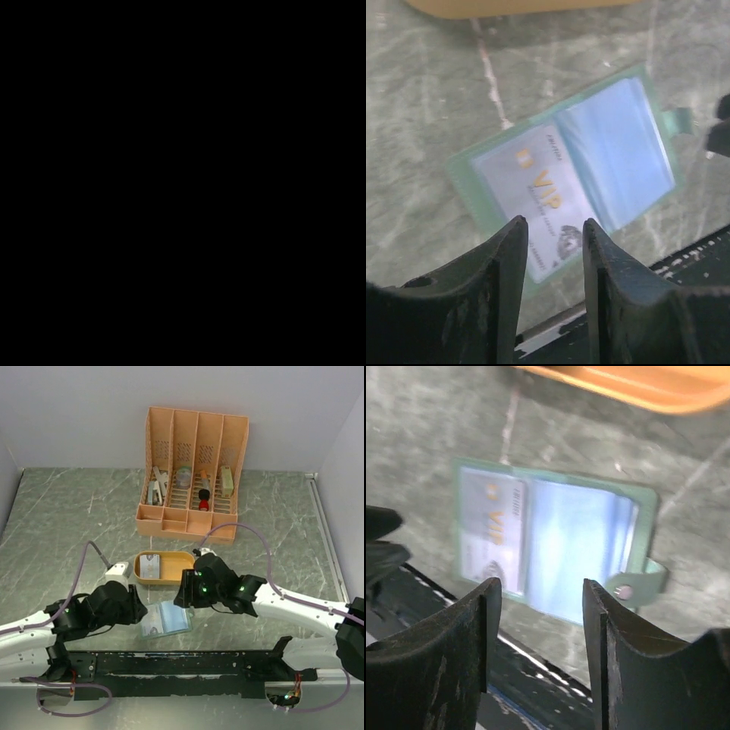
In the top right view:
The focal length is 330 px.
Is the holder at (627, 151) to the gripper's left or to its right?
right
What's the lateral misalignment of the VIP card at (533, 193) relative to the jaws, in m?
left: 0.017 metres
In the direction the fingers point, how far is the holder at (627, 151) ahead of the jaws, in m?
0.082 metres
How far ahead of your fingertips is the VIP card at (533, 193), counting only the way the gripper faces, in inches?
1.8 inches
